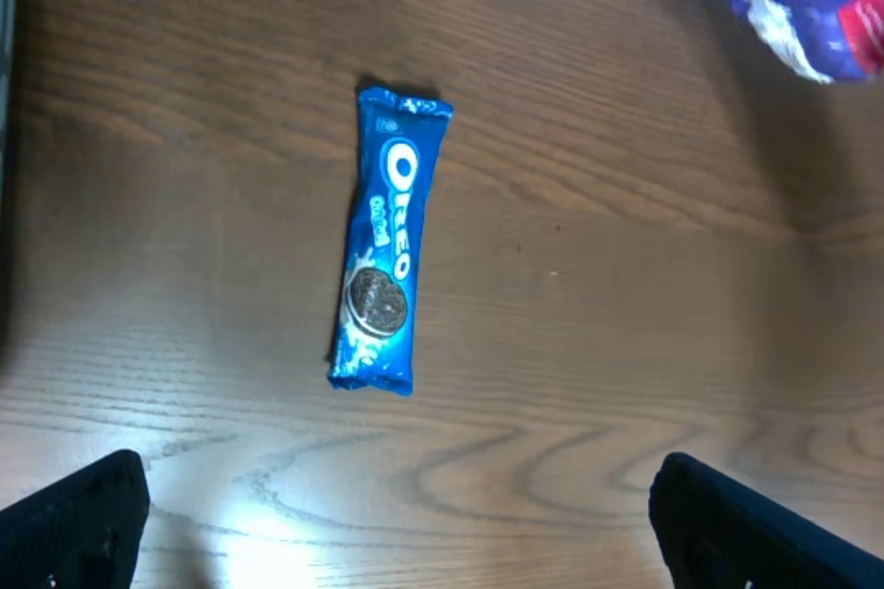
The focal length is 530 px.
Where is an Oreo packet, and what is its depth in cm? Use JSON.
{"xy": [403, 121], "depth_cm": 34.2}
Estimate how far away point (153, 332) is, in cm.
33.0
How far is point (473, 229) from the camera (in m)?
0.394
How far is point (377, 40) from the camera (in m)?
0.357
